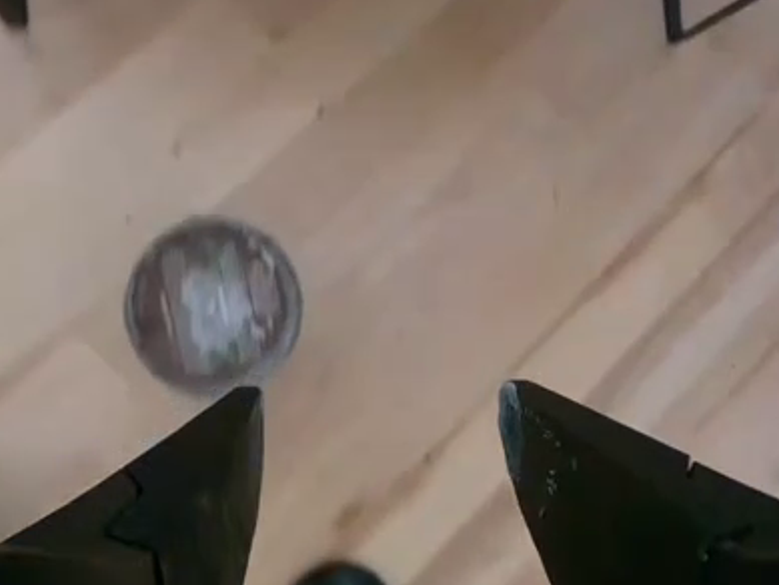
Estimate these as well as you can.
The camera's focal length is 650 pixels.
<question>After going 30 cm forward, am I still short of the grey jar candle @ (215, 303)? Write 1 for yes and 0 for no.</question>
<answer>0</answer>
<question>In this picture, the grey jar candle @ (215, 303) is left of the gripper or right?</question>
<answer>left</answer>
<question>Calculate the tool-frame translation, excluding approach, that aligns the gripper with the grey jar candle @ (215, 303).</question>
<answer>left 5.5 cm, down 4.4 cm</answer>
